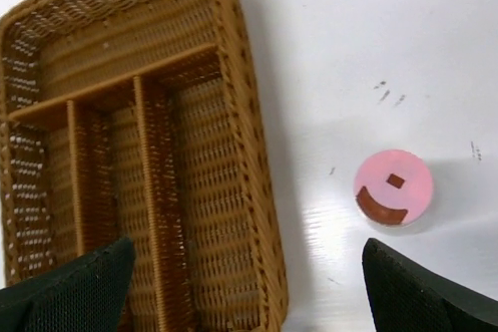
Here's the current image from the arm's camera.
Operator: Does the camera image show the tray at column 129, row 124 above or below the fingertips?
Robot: above
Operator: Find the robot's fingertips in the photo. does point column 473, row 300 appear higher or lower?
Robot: lower
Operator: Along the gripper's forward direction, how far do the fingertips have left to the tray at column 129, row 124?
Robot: 10.0 in
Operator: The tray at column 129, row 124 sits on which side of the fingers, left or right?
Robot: left
